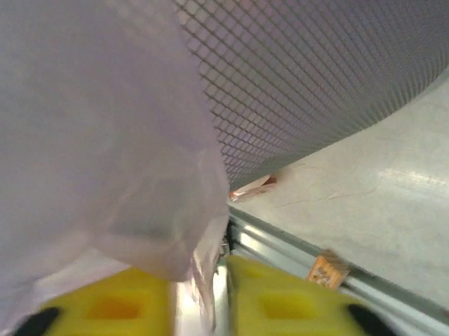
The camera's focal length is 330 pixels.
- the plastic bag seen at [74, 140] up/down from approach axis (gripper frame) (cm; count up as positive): 4
